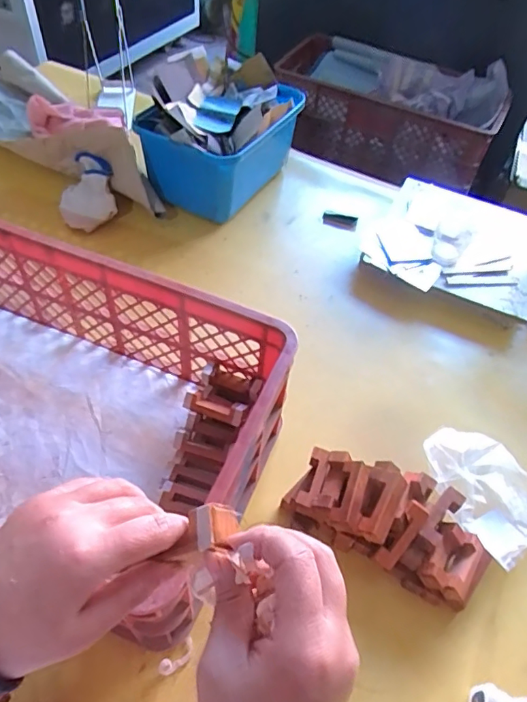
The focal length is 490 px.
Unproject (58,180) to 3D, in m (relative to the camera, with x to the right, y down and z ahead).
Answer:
(-0.383, -0.319, 0.924)

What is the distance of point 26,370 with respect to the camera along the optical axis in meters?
0.688

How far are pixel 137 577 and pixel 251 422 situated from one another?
234 mm

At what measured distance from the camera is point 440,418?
73.2 centimetres

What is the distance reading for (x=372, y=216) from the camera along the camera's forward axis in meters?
0.962

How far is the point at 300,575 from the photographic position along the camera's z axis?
0.216 metres

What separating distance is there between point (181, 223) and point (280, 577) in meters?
0.779

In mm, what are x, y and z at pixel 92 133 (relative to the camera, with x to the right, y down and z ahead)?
(-306, -389, 884)

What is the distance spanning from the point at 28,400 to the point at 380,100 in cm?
112.6

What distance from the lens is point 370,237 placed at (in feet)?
3.034

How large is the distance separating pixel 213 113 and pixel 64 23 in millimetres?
1645

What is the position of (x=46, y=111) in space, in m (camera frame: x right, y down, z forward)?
(-0.456, -0.505, 1.039)

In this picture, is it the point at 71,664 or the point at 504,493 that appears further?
the point at 504,493

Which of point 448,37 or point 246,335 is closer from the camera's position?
point 246,335

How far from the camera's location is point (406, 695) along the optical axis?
0.497 meters

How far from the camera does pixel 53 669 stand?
1.577 ft

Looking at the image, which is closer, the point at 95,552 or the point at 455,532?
the point at 95,552

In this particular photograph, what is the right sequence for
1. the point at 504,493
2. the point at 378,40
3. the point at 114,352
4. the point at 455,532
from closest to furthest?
the point at 455,532
the point at 504,493
the point at 114,352
the point at 378,40

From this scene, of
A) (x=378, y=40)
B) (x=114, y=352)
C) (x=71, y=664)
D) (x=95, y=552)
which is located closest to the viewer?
(x=95, y=552)

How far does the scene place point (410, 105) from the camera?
1277mm

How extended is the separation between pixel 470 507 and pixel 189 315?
41.5 centimetres

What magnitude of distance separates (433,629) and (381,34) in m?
1.607

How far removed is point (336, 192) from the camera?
1.021 m
